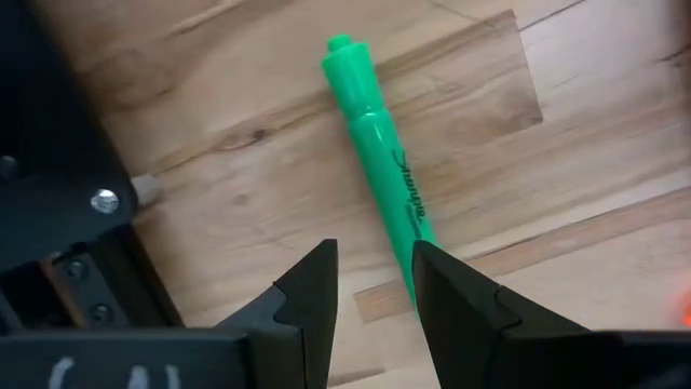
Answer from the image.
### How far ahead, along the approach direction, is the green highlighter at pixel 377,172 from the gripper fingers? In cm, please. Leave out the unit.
3.2

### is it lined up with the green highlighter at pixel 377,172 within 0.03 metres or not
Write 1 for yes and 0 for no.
1

